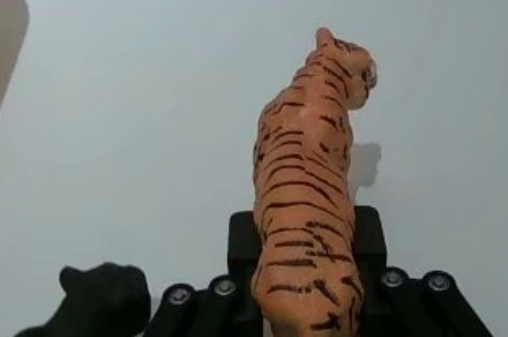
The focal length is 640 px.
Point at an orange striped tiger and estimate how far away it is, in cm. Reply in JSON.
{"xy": [307, 177], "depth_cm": 15.7}
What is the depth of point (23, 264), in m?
0.197
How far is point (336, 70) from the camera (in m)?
0.175
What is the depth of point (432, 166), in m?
0.227
